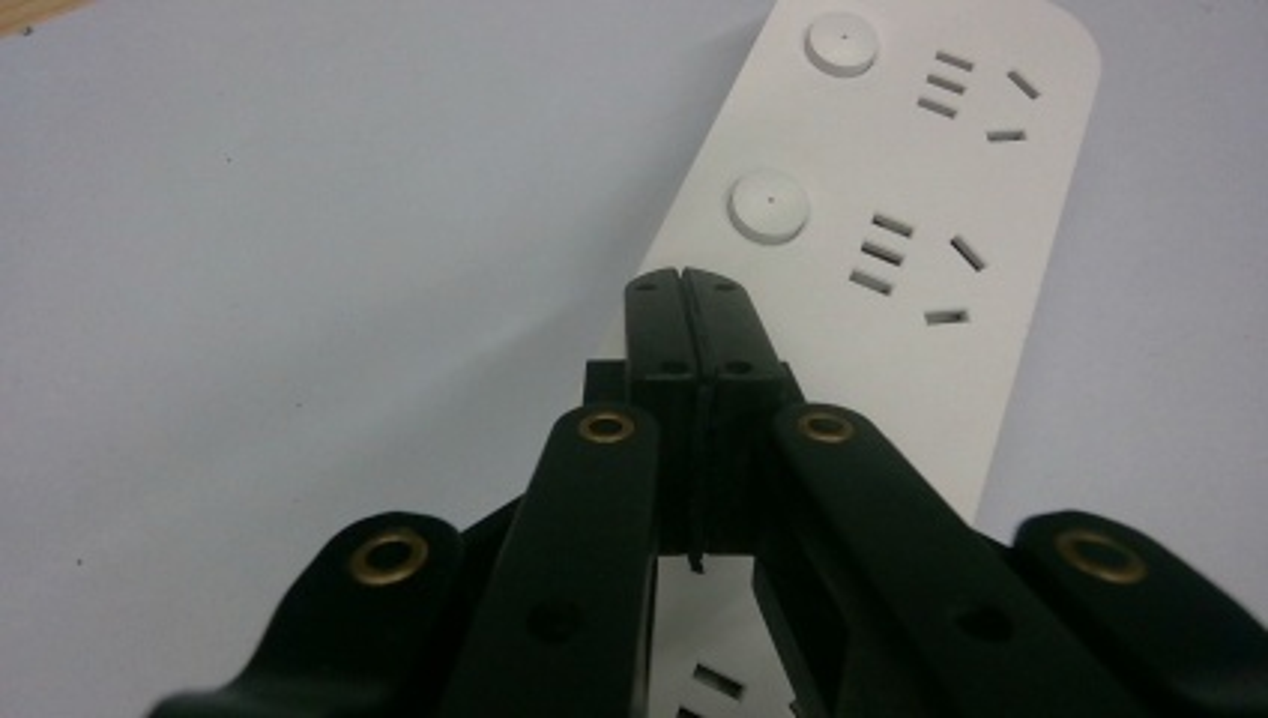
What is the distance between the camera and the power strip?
Roughly 4.8 inches.
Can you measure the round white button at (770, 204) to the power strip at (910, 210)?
Around 1.1 inches, point to point.
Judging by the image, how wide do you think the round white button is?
0.6 inches wide.
